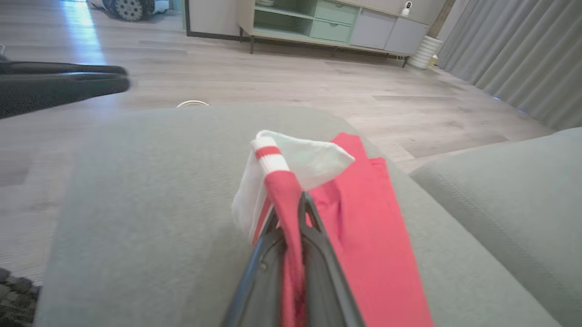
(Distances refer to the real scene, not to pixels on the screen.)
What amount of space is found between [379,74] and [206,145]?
7.934ft

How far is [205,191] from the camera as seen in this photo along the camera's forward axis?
0.264 metres

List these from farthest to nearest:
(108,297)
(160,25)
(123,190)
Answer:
(160,25), (123,190), (108,297)

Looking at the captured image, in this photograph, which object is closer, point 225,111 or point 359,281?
point 359,281

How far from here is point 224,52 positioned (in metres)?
1.773

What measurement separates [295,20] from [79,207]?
93.63 inches

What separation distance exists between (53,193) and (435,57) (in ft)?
12.936

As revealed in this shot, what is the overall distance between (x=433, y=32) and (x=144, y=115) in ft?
11.727

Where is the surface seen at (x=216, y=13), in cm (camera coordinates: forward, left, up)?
(187.1, 64.2, 144.3)

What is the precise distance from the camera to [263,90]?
141.0 cm

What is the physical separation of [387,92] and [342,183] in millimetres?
1922

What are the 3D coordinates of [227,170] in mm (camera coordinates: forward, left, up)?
(294, 84, 15)

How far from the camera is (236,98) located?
1.266 metres

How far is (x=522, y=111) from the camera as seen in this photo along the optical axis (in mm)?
2532

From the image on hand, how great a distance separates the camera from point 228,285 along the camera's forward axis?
0.633 feet

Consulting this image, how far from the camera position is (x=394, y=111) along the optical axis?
5.243ft

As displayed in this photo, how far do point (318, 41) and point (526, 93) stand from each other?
2.579 m

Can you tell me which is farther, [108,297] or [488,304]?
[488,304]

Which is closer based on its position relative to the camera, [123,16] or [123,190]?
[123,190]

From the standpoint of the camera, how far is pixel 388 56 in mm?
2899

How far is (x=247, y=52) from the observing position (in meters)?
1.894

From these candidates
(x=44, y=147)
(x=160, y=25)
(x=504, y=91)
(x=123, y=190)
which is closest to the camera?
(x=123, y=190)

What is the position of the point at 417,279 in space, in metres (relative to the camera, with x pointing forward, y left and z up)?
(0.213, -0.122, -0.094)
